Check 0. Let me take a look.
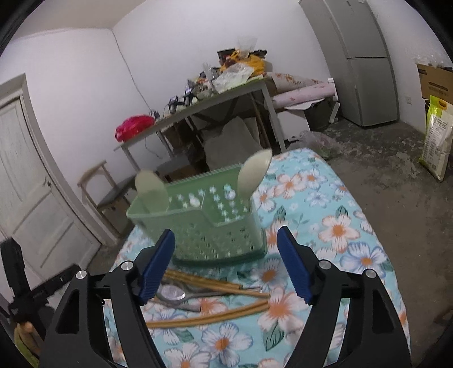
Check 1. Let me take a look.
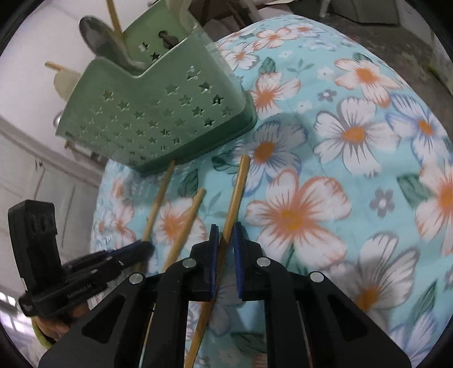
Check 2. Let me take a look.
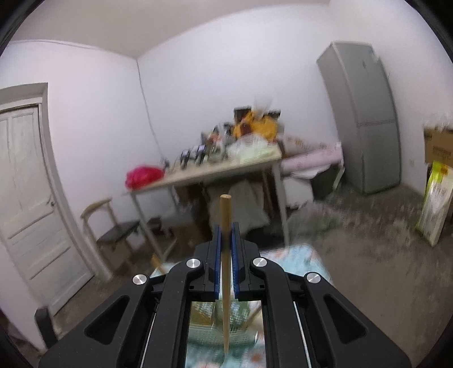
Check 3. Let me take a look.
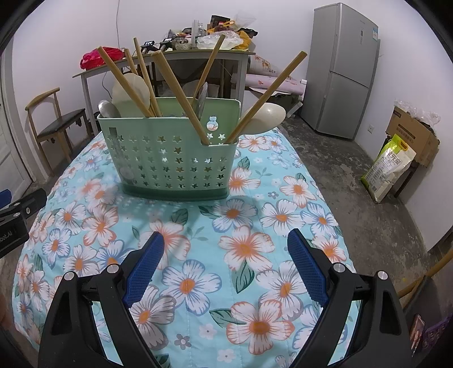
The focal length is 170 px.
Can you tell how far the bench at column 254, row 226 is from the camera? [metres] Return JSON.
{"value_m": 0.23}
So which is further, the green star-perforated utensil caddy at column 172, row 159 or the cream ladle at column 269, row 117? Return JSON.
{"value": "green star-perforated utensil caddy"}
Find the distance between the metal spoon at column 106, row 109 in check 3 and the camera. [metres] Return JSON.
{"value_m": 0.18}
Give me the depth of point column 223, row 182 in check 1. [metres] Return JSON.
{"value_m": 0.14}
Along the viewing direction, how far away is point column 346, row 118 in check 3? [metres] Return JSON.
{"value_m": 1.54}
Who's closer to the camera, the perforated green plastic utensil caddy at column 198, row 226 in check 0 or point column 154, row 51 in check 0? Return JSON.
{"value": "perforated green plastic utensil caddy at column 198, row 226 in check 0"}
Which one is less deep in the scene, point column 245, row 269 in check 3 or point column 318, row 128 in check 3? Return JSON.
{"value": "point column 245, row 269 in check 3"}
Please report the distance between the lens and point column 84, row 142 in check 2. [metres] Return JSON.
{"value_m": 1.32}
